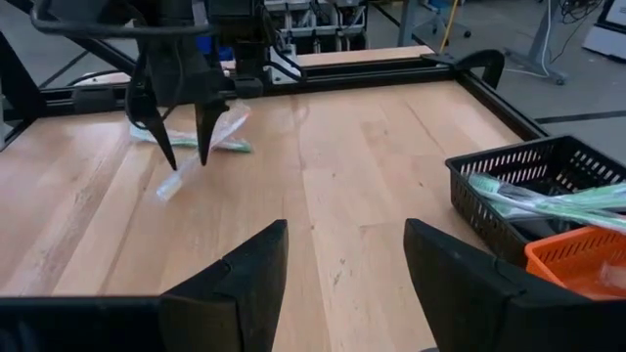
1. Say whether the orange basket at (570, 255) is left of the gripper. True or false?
false
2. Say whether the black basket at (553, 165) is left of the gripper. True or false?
false
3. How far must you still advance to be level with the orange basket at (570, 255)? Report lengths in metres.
around 0.111 m
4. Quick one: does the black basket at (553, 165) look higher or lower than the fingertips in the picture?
higher
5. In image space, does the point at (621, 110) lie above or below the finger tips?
above
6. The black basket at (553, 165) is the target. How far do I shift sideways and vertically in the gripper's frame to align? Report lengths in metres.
right by 0.252 m; down by 0.053 m
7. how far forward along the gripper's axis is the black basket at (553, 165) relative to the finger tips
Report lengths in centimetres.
around 23.3 cm
